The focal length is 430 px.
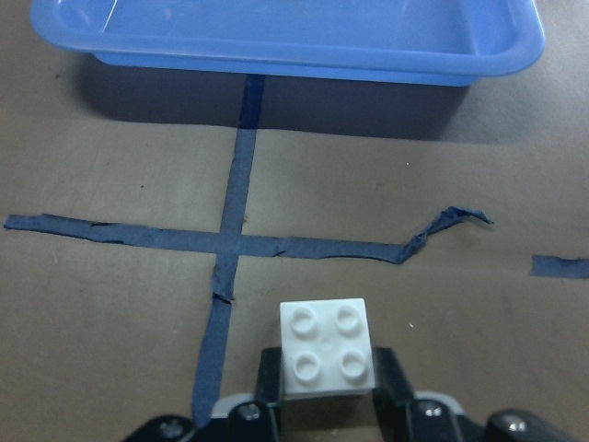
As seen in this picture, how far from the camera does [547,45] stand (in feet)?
0.852

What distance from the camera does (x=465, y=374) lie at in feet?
0.547

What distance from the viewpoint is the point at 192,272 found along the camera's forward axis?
184 mm

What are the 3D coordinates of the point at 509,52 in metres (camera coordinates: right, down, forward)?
(0.103, -0.081, 0.207)

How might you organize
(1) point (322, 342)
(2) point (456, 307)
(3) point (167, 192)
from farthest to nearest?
(3) point (167, 192) > (2) point (456, 307) > (1) point (322, 342)

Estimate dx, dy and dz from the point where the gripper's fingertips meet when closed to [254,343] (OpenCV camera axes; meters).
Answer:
(-0.028, -0.009, 0.011)

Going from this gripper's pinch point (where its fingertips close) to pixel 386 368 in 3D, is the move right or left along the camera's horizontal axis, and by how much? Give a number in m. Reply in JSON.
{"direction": "right", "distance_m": 0.018}

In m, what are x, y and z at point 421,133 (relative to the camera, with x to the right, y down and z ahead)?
(0.065, -0.045, 0.223)

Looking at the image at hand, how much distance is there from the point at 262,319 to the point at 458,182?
4.56 inches

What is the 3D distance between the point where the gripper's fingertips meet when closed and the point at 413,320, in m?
0.043

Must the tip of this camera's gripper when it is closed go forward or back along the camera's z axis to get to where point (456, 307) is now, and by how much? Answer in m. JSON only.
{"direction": "forward", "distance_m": 0.020}

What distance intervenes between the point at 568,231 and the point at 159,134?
0.667ft

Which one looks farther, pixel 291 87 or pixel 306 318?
pixel 291 87

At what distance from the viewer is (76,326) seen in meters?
0.172

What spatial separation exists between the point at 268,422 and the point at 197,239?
0.327 ft

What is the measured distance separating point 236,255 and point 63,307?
0.240ft

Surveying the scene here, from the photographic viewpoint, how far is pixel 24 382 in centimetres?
16.1

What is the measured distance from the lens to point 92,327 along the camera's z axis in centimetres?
17.2

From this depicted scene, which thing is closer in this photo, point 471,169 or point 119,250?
point 119,250

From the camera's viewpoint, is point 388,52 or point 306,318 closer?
point 306,318

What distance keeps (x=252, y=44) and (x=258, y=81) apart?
1.36 inches

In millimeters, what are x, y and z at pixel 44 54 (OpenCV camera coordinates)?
(-145, -95, 245)

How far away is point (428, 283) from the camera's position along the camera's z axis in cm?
18.5

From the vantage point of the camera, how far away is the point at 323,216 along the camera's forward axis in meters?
0.199

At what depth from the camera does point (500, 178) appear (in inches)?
8.34

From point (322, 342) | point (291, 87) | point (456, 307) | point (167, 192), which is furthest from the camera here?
point (291, 87)

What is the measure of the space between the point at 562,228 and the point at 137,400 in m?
0.198
